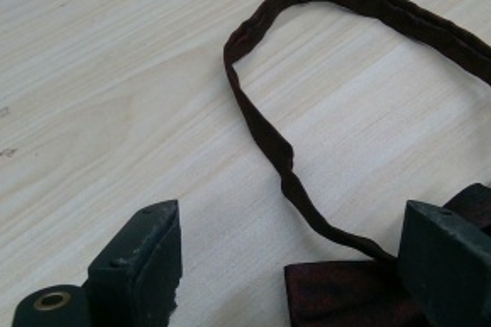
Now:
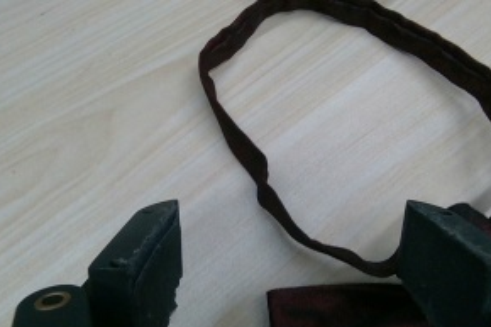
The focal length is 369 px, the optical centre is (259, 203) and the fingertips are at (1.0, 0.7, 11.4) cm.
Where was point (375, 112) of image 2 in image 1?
[388, 98]
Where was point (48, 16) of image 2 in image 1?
[68, 7]
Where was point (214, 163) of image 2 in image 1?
[231, 145]
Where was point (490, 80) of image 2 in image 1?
out of view
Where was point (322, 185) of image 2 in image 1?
[337, 167]
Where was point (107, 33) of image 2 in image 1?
[126, 22]
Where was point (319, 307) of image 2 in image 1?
[335, 282]
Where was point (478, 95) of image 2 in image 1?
out of view
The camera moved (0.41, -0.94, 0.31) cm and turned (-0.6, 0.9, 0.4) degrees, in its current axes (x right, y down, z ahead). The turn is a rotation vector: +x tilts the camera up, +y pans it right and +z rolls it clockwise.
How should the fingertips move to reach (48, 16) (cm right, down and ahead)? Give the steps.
Same point in image 1: (68, 7)
Lens distortion: small
With the camera's turn undone = (68, 7) rotated by (0.6, -0.9, -0.4) degrees = (58, 2)
Disparity in y = 2 - 16 = -14 px
Pixels from centre = 2 - 203 = -201 px
Depth = (focal length × move down - pixels from centre × move ahead) / disparity = (369 × (-0.94) - (-201) × 0.31) / (-14) = (-346.86 - (-62.31)) / (-14) = -284.55 / (-14) = 20.3 cm
Right of the camera ≈ -11.7 cm
Down from the camera ≈ -10.4 cm
From the fingertips = (right, down, depth) - fingertips = (-11.7, -10.4, 20.3) - (1.0, 0.7, 11.4) = (-12.7, -11.1, 8.9) cm
Between the fingers? no
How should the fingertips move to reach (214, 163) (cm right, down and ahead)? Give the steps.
Same point in image 1: (231, 145)
Lens distortion: small
With the camera's turn undone = (231, 145) rotated by (0.6, -0.9, -0.4) degrees = (225, 141)
Disparity in y = 141 - 163 = -22 px
Pixels from centre = 141 - 203 = -62 px
Depth = (focal length × move down - pixels from centre × move ahead) / disparity = (369 × (-0.94) - (-62) × 0.31) / (-22) = (-346.86 - (-19.22)) / (-22) = -327.64 / (-22) = 14.9 cm
Right of the camera = (x - centre x) × depth / focal length = (214 - 259) × 14.9 / 369 = -1.8 cm
Down from the camera = (y - centre y) × depth / focal length = (163 - 203) × 14.9 / 369 = -1.6 cm
From the fingertips = (right, down, depth) - fingertips = (-1.8, -1.6, 14.9) - (1.0, 0.7, 11.4) = (-2.8, -2.3, 3.5) cm
Between the fingers? no
